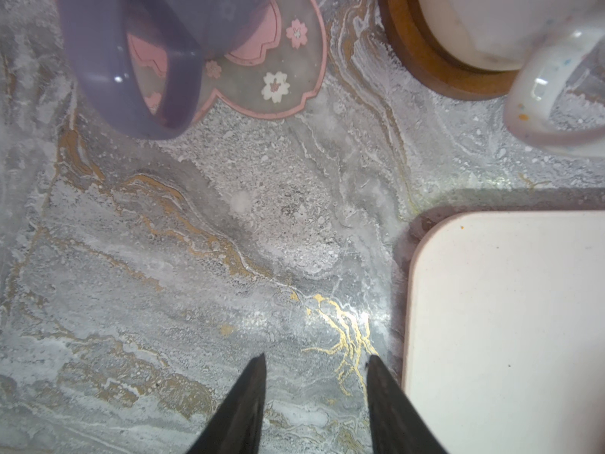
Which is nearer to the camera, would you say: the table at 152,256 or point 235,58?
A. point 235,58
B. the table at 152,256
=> A. point 235,58
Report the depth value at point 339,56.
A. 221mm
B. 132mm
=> B. 132mm
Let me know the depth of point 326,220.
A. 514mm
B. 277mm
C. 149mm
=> C. 149mm
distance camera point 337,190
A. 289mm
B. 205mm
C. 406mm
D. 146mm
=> D. 146mm
